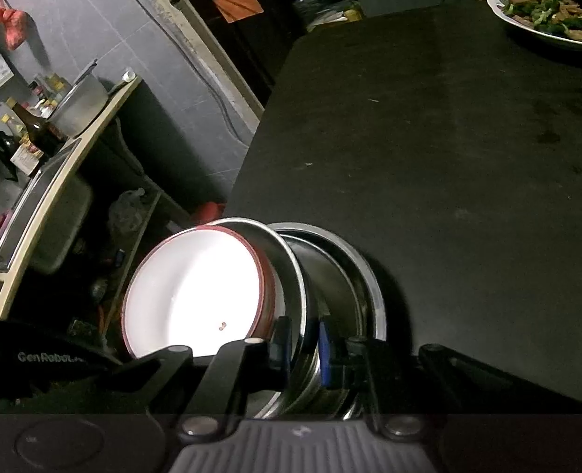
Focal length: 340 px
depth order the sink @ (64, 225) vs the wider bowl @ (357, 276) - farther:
the sink
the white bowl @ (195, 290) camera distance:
177mm
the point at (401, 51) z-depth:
369mm
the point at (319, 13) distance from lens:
1427mm
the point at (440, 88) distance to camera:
305mm
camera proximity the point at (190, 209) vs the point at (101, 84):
the point at (101, 84)
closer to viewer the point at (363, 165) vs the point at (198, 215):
the point at (363, 165)
